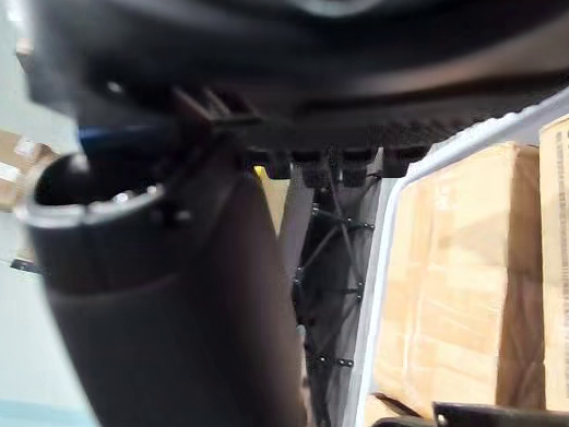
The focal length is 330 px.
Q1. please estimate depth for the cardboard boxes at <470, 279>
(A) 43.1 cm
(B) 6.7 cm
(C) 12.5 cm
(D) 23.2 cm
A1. D

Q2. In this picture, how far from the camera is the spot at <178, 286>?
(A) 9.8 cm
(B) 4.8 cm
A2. B

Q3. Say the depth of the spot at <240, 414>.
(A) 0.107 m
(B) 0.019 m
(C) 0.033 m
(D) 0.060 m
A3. D

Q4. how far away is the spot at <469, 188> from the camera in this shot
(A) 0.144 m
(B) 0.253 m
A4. B

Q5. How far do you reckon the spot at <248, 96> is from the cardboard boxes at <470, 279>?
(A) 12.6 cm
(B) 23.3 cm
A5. B

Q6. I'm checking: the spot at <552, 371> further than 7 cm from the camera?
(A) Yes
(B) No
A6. A

